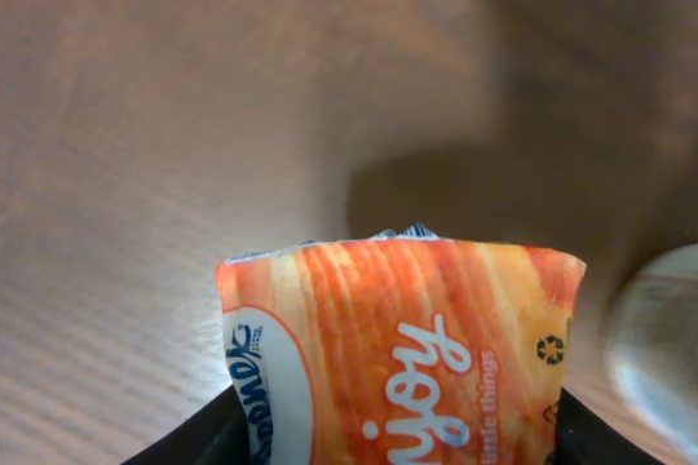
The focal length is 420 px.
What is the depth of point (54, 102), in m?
0.135
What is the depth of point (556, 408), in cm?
6.8
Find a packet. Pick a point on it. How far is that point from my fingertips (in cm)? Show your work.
Where the fingertips would meet: pixel (386, 381), depth ≈ 9.5 cm
Packet: pixel (397, 330), depth ≈ 6.5 cm
Ahead = object depth - fingertip depth = 6.5 - 9.5 = -3.0 cm
Right of the fingertips ≈ 0.2 cm
Down from the fingertips ≈ -1.9 cm
Total distance = sqrt(ahead^2 + right^2 + down^2) = sqrt((-3.0)^2 + 0.2^2 + (-1.9)^2) = 3.6 cm
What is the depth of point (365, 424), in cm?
6.3
